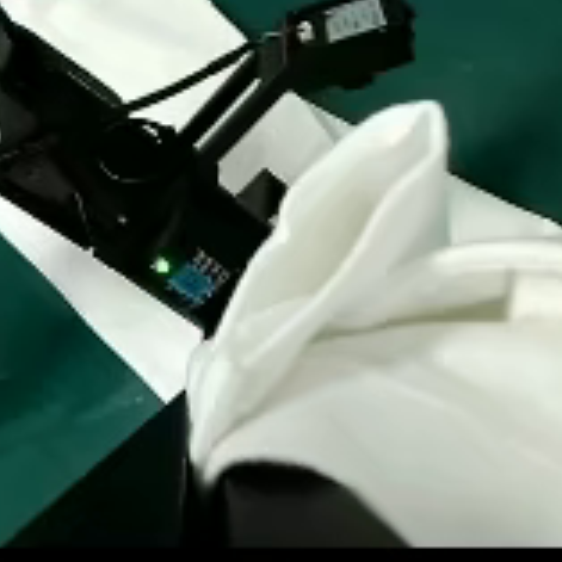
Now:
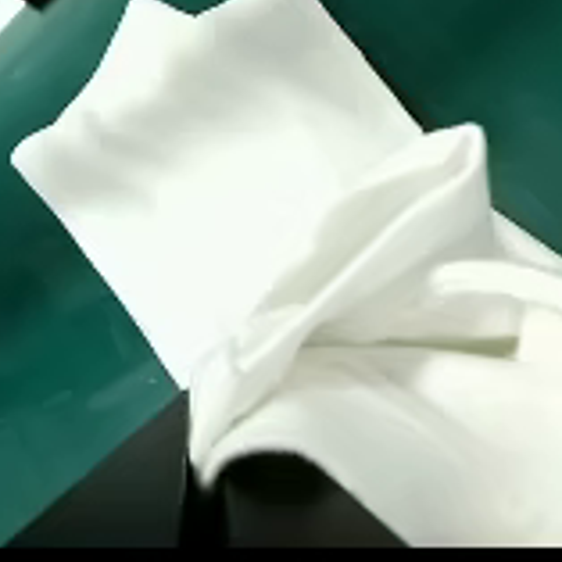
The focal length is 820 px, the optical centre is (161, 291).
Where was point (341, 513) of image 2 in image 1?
on the gripper
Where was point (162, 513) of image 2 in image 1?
on the gripper
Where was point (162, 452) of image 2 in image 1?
on the gripper
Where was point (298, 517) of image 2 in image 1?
on the gripper
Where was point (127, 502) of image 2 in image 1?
on the gripper
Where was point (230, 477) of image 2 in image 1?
on the gripper
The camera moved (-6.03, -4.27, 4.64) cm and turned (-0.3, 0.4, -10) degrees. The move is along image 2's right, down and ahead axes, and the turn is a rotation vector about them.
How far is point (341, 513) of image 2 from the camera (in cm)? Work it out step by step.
Same point in image 1: it moves with the camera, so can't triangulate
Depth ~ 10.9 cm
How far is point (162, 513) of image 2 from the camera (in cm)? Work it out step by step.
Same point in image 1: it moves with the camera, so can't triangulate
Depth ~ 11.3 cm
